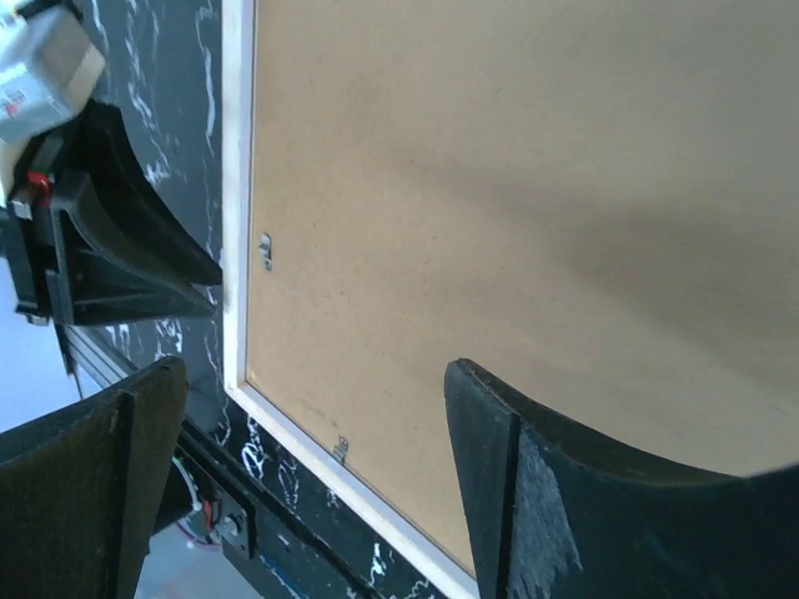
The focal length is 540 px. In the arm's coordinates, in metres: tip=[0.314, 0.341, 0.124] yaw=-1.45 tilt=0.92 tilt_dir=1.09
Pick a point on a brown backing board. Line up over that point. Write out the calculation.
Brown backing board: pixel (562, 174)
Spot straight below the gripper: (506, 280)
Offset right in the picture ≈ 0.016 m
Offset up in the picture ≈ 0.043 m
Picture right, in the arm's axes = (cos(yaw), sin(yaw)) = (cos(-1.45), sin(-1.45)) = (0.121, -0.993)
Picture up, in the arm's axes = (-sin(yaw), cos(yaw)) = (0.993, 0.121)
Move = offset right × picture right + offset up × picture up = 0.016 × (0.121, -0.993) + 0.043 × (0.993, 0.121) = (0.045, -0.011) m
Target = tip + move = (0.314, 0.341) + (0.045, -0.011) = (0.359, 0.330) m
Length of the move = √(0.045² + (-0.011)²) = 0.046 m
Lined up before the move (within 0.02 m)? 0.046 ≥ 0.02, so no
